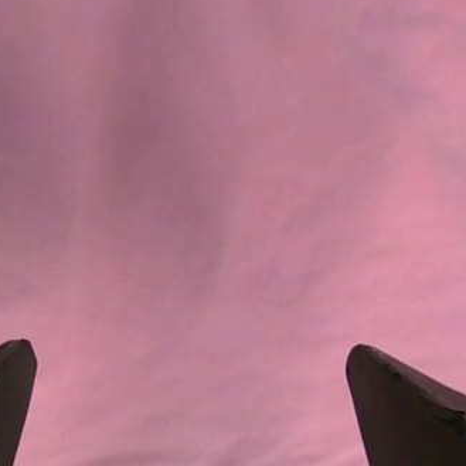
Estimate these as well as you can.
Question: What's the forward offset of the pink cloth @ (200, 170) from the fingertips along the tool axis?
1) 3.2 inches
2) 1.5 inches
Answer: 1

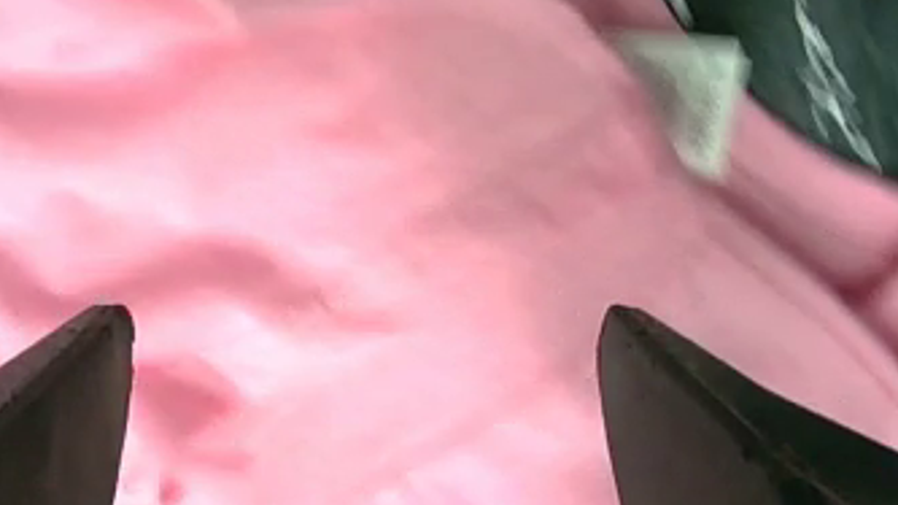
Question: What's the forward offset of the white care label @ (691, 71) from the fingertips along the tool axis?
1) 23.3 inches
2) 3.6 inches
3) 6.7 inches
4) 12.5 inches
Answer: 2

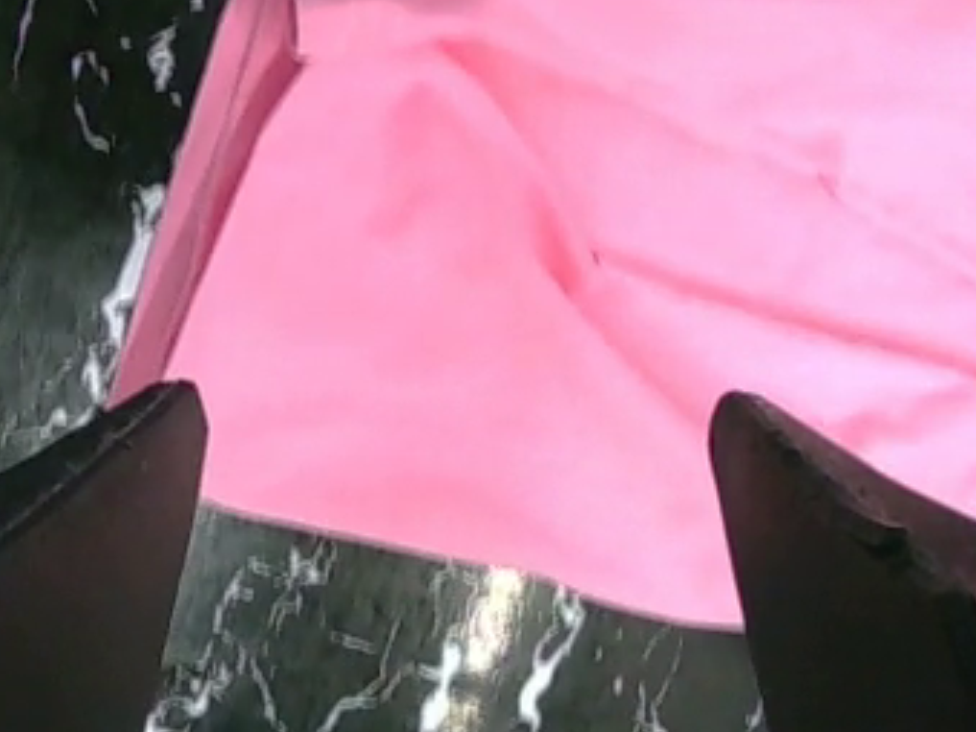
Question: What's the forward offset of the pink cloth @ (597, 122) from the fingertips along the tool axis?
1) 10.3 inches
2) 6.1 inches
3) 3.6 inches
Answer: 2

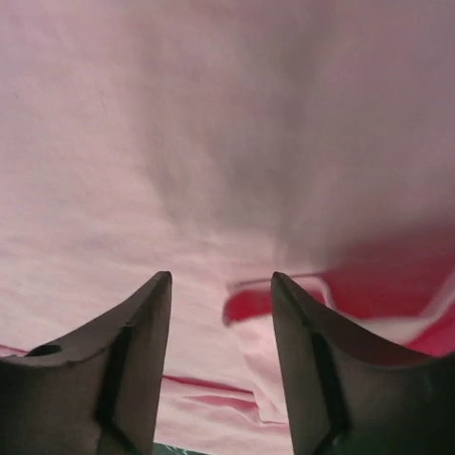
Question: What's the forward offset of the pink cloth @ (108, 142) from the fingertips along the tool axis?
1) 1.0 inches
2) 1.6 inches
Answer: 2

